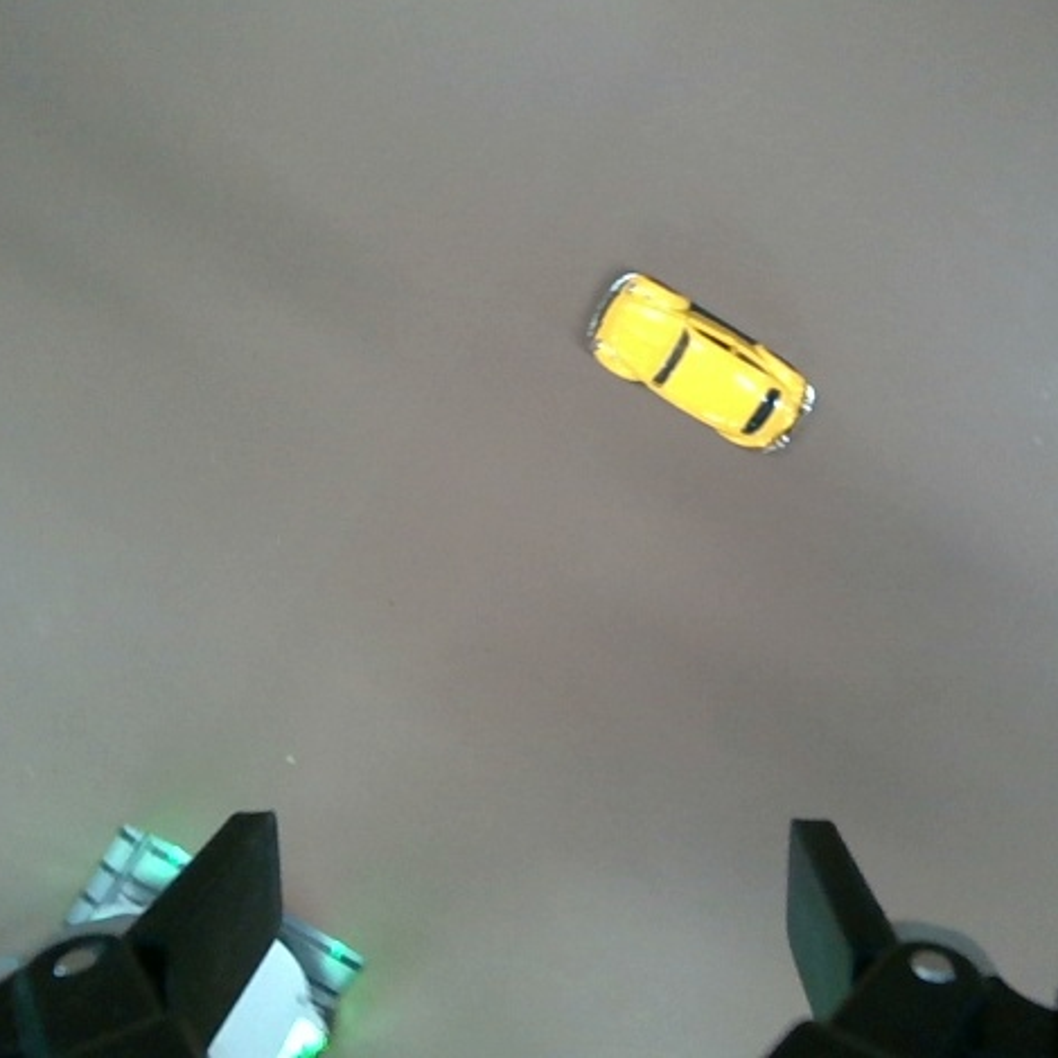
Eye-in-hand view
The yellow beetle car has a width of 4.5 cm.
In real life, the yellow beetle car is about 10.9 cm long.
